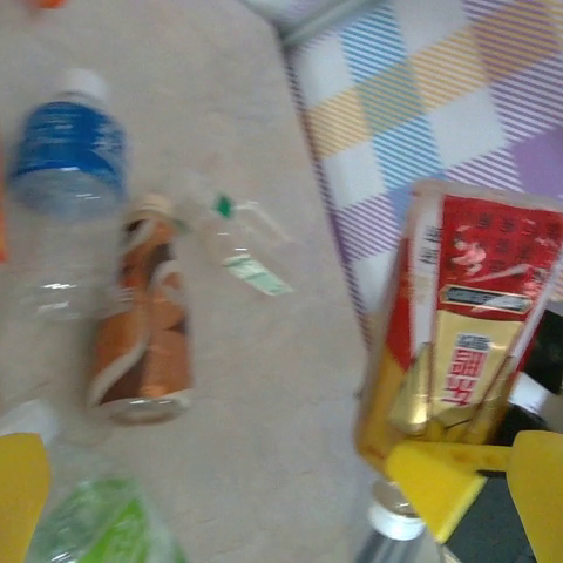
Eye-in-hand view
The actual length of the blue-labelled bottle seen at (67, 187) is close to 15.8 cm.
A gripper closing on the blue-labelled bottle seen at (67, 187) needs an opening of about 6.8 cm.
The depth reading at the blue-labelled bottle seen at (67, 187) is 26.1 cm.
